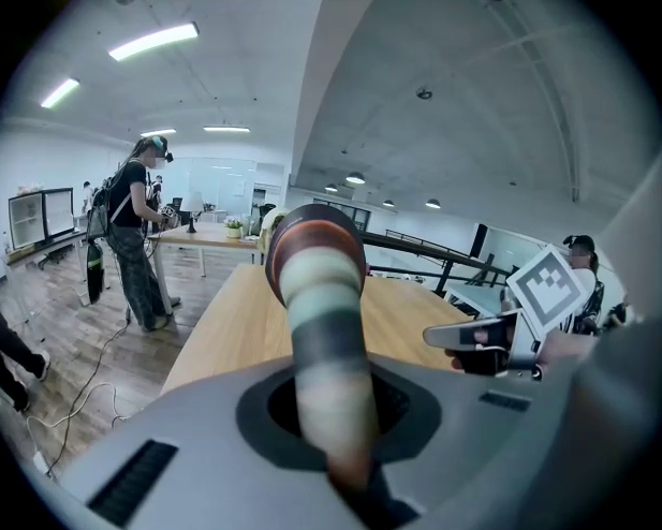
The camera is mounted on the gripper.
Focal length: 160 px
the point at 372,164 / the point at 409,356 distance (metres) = 6.040
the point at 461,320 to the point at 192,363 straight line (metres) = 1.032
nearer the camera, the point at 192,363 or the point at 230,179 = point at 192,363
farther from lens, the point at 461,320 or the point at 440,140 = point at 440,140
